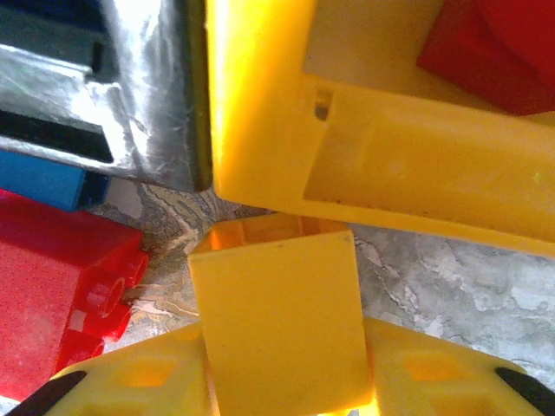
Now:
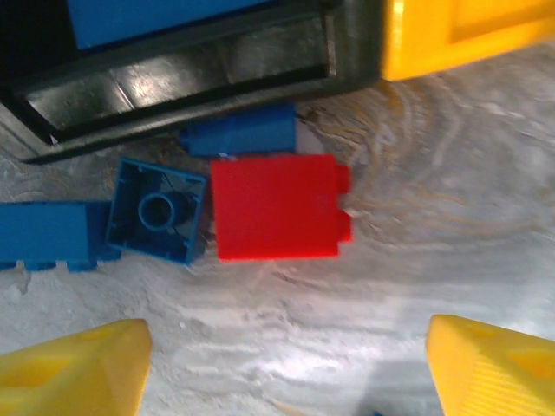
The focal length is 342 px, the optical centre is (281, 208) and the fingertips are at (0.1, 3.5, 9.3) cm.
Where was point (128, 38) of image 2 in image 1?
out of view
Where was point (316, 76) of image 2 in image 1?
[90, 154]
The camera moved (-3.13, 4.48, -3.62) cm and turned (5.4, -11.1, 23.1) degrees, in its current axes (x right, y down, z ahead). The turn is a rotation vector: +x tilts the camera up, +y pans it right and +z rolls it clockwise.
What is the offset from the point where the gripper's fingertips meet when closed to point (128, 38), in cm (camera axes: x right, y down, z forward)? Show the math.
In image 1: out of view, so can't triangulate
Estimated depth ≈ 10.2 cm
Right of the camera = (x − centre x) × depth ÷ focal length = (128 − 281) × 10.2 ÷ 342 = -4.6 cm
Down from the camera = (y − centre y) × depth ÷ focal length = (38 − 208) × 10.2 ÷ 342 = -5.1 cm
From the fingertips = (right, down, depth) − fingertips = (-4.6, -5.1, 10.2) − (0.1, 3.5, 9.3) = (-4.7, -8.6, 0.9) cm
Between the fingers? no
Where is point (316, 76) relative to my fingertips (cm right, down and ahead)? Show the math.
In image 1: (90, 154)
Lens distortion: small
With the camera's turn undone = (90, 154) rotated by (-5.4, 11.1, -23.1) degrees = (169, 249)
Shift in y = 249 − 76 = 173 px
Pixels from centre = 249 − 208 = 41 px
Depth = (focal length × move down − pixels from centre × move ahead) ÷ shift = (342 × 4.48 − 41 × (-3.62)) ÷ 173 = (1532.16 − (-148.42)) ÷ 173 = 1680.58 ÷ 173 = 9.7 cm
Right of the camera = (x − centre x) × depth ÷ focal length = (316 − 281) × 9.7 ÷ 342 = 1.0 cm
Down from the camera = (y − centre y) × depth ÷ focal length = (76 − 208) × 9.7 ÷ 342 = -3.7 cm
From the fingertips = (right, down, depth) − fingertips = (1.0, -3.7, 9.7) − (0.1, 3.5, 9.3) = (0.9, -7.2, 0.4) cm
Between the fingers? no
